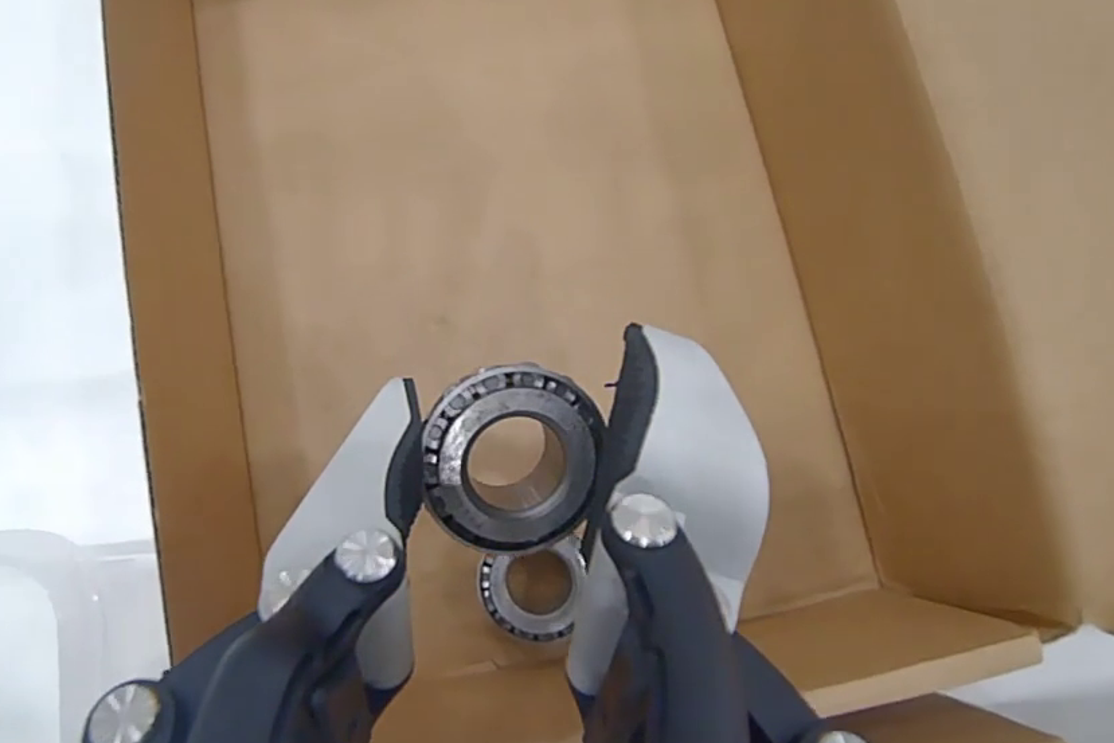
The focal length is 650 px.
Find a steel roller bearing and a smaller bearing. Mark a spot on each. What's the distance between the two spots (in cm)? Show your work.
Steel roller bearing: at (519, 513), depth: about 12.9 cm
Smaller bearing: at (519, 617), depth: about 19.3 cm
Difference across the image: about 4.5 cm
Depth difference = 19.3 - 12.9 = 6.4 cm
Distance = sqrt(difference across the image^2 + depth difference^2) = sqrt(4.5^2 + 6.4^2) = 7.8 cm
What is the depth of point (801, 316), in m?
0.215
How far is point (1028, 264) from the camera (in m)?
0.149
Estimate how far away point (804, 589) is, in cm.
20.3
